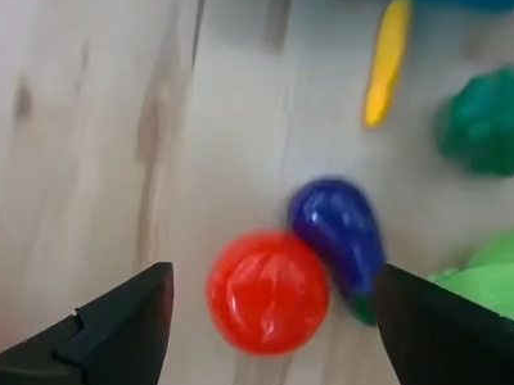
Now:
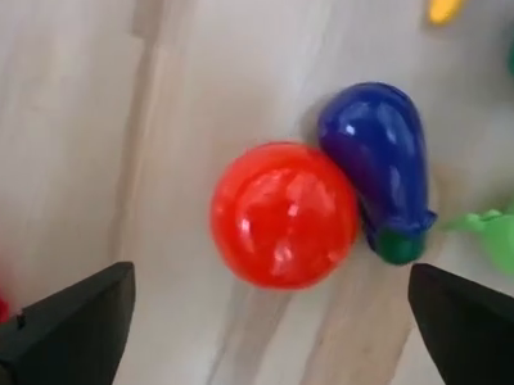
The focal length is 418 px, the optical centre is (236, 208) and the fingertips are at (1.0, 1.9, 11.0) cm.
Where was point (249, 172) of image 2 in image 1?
[233, 258]
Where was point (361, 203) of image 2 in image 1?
[334, 276]
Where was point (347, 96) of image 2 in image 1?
[308, 189]
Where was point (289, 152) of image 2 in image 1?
[264, 238]
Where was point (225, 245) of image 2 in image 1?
[221, 323]
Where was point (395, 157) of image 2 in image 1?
[352, 234]
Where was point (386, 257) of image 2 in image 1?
[363, 320]
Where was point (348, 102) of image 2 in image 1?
[309, 193]
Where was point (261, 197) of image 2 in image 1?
[244, 277]
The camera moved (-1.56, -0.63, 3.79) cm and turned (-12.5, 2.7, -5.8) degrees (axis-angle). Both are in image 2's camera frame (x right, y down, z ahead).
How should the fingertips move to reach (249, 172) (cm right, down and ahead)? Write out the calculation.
In image 1: (233, 258)
Lens distortion: small
With the camera's turn undone = (233, 258) rotated by (12.5, -2.7, 5.8) degrees = (213, 165)
Parallax in x = 213 - 249 = -36 px
Pixels from centre = 213 - 236 = -23 px
Depth = (focal length * move right - pixels from centre * move ahead) / parallax = (418 * (-1.56) - (-23) * 3.79) / (-36) = (-652.08 - (-87.17)) / (-36) = -564.91 / (-36) = 15.7 cm
Right of the camera = (x - centre x) * depth / focal length = (249 - 236) * 15.7 / 418 = 0.5 cm
Down from the camera = (y - centre y) * depth / focal length = (172 - 208) * 15.7 / 418 = -1.4 cm
From the fingertips = (right, down, depth) - fingertips = (0.5, -1.4, 15.7) - (1.0, 1.9, 11.0) = (-0.5, -3.3, 4.7) cm
Between the fingers? no
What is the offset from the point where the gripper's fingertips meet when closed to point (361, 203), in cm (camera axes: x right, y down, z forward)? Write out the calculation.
In image 1: (334, 276)
Lens distortion: small
With the camera's turn undone = (334, 276) rotated by (12.5, -2.7, 5.8) degrees = (310, 192)
Parallax in x = 310 - 361 = -51 px
Pixels from centre = 310 - 236 = 74 px
Depth = (focal length * move right - pixels from centre * move ahead) / parallax = (418 * (-1.56) - 74 * 3.79) / (-51) = (-652.08 - 280.46) / (-51) = -932.54 / (-51) = 18.3 cm
Right of the camera = (x - centre x) * depth / focal length = (361 - 236) * 18.3 / 418 = 5.5 cm
Down from the camera = (y - centre y) * depth / focal length = (203 - 208) * 18.3 / 418 = -0.2 cm
From the fingertips = (right, down, depth) - fingertips = (5.5, -0.2, 18.3) - (1.0, 1.9, 11.0) = (4.5, -2.1, 7.3) cm
Between the fingers? no
